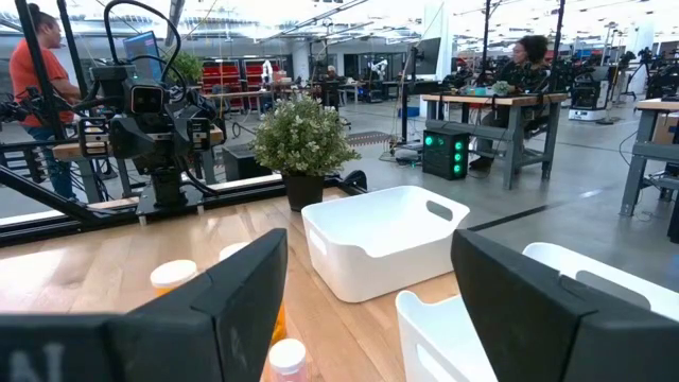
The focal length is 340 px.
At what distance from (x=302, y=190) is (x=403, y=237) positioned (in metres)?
0.220

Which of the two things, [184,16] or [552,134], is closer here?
[552,134]

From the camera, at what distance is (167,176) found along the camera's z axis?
67.6 cm

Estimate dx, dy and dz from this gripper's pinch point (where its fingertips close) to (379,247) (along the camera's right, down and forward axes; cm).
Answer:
(4.8, 6.7, 41.4)

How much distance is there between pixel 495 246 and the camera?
0.303ft

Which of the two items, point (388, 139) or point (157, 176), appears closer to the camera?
point (157, 176)

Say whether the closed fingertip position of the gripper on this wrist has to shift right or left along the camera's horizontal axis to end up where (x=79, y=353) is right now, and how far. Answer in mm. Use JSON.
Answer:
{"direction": "left", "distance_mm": 37}

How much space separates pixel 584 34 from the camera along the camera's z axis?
435.0cm

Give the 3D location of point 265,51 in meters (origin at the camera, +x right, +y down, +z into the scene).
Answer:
(-0.970, -1.808, 4.439)

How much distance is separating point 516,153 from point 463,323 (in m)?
3.115

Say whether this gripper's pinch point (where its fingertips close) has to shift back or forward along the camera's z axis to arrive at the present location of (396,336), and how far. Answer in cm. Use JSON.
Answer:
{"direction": "forward", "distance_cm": 23.2}

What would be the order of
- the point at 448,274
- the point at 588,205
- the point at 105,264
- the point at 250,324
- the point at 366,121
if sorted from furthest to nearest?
the point at 366,121
the point at 588,205
the point at 105,264
the point at 448,274
the point at 250,324

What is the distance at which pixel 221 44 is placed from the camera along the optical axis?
14.161 feet

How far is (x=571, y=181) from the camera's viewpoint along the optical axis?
303.9cm

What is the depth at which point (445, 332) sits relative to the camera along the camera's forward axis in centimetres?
30.3

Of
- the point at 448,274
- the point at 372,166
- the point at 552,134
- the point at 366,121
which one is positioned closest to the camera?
the point at 448,274

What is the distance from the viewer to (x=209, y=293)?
0.217 feet

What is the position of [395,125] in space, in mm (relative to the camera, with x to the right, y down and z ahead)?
(661, -794, 4179)

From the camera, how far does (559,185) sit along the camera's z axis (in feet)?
9.732

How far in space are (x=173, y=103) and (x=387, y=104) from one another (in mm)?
4637

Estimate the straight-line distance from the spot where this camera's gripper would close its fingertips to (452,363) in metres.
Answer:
0.144

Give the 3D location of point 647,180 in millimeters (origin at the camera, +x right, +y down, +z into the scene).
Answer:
(2101, -70, 2330)

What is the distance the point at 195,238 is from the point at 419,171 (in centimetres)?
323.7

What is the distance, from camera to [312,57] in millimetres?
4580

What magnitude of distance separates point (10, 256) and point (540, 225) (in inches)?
98.89

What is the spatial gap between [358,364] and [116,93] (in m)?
0.550

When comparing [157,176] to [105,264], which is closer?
[105,264]
